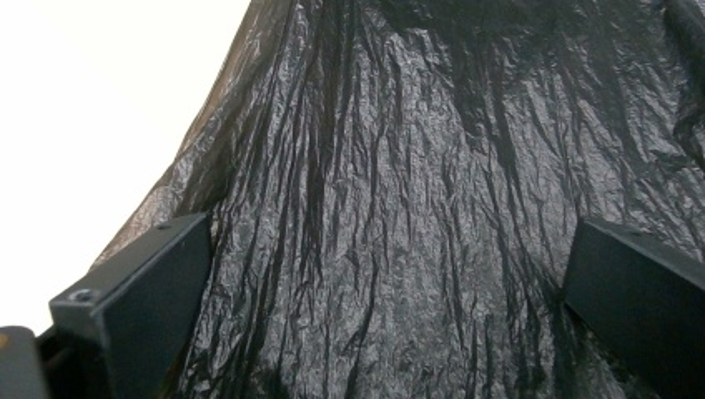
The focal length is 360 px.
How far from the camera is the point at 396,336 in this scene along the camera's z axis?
3.70 inches

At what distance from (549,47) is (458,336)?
0.116m

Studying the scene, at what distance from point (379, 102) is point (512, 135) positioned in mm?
47

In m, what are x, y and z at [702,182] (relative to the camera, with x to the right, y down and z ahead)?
(0.108, -0.006, 0.110)

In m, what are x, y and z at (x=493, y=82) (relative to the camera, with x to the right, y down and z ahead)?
(0.052, -0.043, 0.131)

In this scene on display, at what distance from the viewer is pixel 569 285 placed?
82 millimetres

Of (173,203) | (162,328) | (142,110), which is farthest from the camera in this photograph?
(142,110)

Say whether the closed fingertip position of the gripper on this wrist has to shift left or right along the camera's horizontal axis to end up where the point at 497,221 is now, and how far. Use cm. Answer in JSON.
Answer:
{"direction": "right", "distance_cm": 3.4}

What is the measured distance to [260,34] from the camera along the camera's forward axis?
125mm

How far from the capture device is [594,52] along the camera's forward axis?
13.8 centimetres

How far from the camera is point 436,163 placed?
116mm

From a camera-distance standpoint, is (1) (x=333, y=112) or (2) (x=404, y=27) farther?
(2) (x=404, y=27)

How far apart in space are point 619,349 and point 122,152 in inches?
5.70

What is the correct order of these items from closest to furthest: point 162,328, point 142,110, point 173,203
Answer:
point 162,328, point 173,203, point 142,110

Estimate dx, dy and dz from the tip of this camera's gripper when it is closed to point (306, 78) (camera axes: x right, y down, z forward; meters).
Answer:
(-0.023, -0.047, 0.002)

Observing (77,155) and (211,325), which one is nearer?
(211,325)

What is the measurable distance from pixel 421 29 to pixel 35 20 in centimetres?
15.7

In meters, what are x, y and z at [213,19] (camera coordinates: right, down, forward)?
(-0.056, -0.074, 0.147)

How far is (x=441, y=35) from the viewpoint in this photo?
0.139m

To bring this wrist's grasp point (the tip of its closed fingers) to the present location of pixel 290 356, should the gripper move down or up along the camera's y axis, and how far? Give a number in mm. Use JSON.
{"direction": "down", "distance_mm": 26}

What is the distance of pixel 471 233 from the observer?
4.04 inches

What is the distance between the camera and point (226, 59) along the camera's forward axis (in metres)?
0.134

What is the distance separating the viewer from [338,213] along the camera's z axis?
106 mm

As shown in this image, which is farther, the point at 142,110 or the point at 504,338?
the point at 142,110

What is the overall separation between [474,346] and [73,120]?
14.7cm

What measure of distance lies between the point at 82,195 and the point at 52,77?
2.23 inches

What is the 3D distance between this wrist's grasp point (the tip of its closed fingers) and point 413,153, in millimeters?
26
